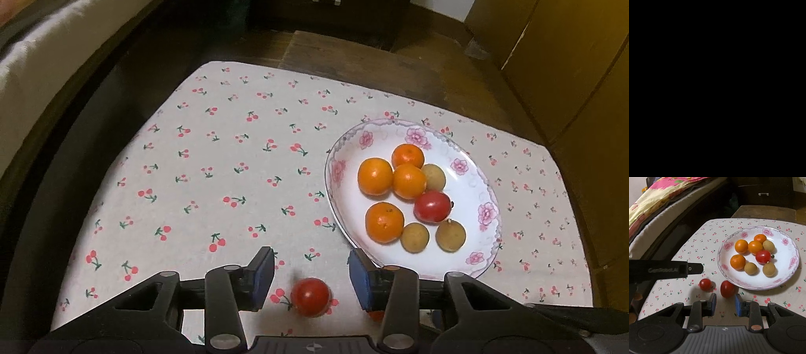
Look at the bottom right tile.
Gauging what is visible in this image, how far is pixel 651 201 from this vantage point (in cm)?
34.7

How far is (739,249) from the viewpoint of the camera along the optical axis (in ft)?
0.820

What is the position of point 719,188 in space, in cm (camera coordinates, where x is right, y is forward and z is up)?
(0.3, 65.8, 59.5)

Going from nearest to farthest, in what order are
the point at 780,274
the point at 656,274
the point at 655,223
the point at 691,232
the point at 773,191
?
the point at 656,274 < the point at 780,274 < the point at 655,223 < the point at 691,232 < the point at 773,191

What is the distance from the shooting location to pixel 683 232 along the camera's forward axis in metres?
0.457

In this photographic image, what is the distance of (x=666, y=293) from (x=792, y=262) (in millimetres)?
335

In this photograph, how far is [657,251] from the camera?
0.355m

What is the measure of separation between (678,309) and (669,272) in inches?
1.85

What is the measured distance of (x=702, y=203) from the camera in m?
0.546

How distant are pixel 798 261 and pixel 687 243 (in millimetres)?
365

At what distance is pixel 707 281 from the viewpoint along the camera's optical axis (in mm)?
234

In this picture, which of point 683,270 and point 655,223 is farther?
point 655,223

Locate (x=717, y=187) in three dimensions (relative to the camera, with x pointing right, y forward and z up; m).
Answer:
(-0.011, 0.636, 0.584)

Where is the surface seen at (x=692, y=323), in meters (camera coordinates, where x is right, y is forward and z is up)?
(-0.017, 0.060, -0.037)

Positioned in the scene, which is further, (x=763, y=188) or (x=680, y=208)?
(x=763, y=188)

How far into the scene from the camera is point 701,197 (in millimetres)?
528

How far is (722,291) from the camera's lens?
0.206 metres

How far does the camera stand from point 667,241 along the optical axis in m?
0.390

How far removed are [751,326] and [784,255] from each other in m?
0.215

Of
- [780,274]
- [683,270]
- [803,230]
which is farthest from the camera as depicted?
[803,230]

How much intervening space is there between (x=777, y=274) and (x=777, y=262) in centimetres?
3.2

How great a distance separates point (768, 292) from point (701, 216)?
1.733ft

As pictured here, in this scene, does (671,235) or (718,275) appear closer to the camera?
(718,275)
